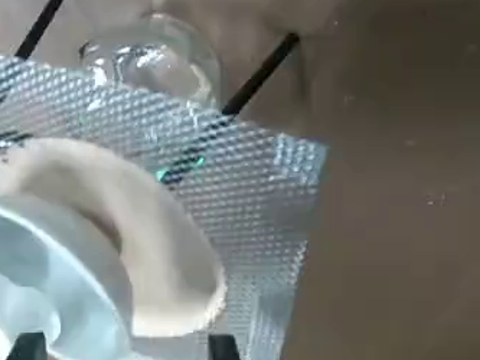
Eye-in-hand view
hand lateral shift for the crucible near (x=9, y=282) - 0.030 m left.
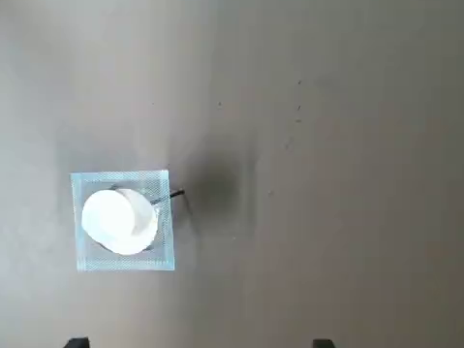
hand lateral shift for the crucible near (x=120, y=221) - 0.118 m left.
